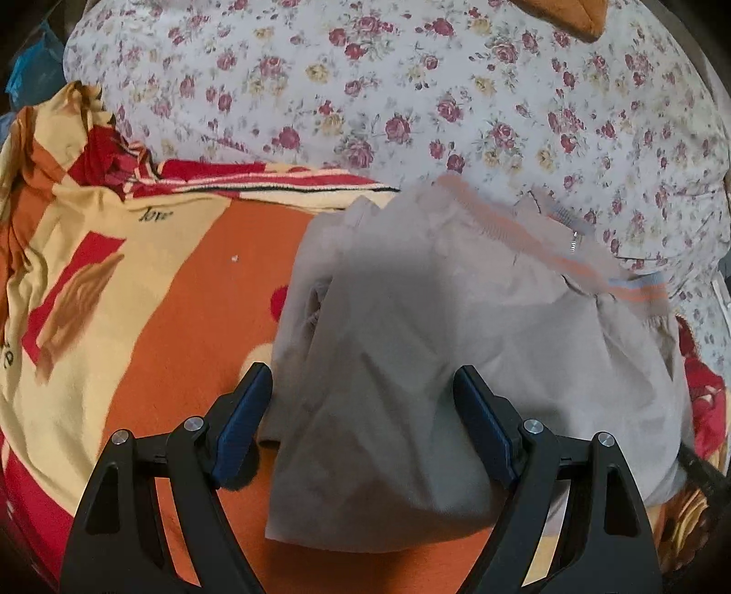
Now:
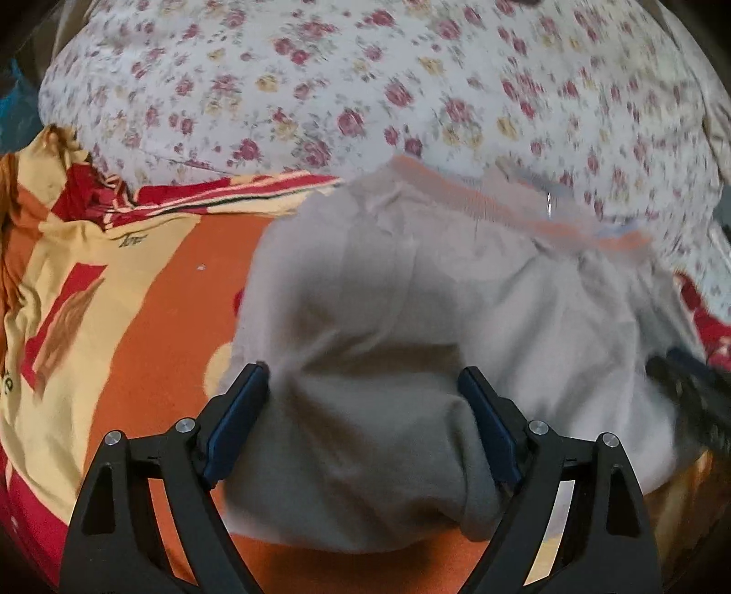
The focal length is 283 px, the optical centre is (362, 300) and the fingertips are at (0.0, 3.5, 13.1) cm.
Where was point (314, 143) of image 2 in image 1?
[358, 144]
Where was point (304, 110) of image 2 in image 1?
[353, 108]
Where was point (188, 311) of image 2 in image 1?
[220, 304]
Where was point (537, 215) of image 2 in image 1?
[563, 251]
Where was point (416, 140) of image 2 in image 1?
[460, 157]
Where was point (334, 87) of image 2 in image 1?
[386, 90]
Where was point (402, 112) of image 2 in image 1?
[450, 128]
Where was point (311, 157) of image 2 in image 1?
[354, 157]
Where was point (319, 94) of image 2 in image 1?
[370, 94]
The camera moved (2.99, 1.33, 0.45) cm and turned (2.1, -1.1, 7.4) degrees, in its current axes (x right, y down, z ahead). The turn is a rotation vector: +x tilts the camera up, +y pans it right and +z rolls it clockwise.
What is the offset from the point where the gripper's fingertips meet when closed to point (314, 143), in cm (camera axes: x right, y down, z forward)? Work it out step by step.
Same point in image 1: (358, 144)
Lens distortion: too large to triangulate
Estimated depth ~ 25.2 cm
Right of the camera ~ -4.9 cm
Down from the camera ~ -15.9 cm
Offset = (right, down, depth) - fingertips = (-4.9, -15.9, 25.2) - (0.0, 3.5, 13.1) = (-4.9, -19.4, 12.1) cm
If I closed now, would that point be between the fingertips? no
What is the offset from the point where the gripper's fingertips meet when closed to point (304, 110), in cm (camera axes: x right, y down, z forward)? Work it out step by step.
Same point in image 1: (353, 108)
Lens distortion: too large to triangulate
Estimated depth ~ 23.5 cm
Right of the camera ~ -5.8 cm
Down from the camera ~ -19.2 cm
Offset = (right, down, depth) - fingertips = (-5.8, -19.2, 23.5) - (0.0, 3.5, 13.1) = (-5.8, -22.7, 10.4) cm
If I closed now, would that point be between the fingertips? no
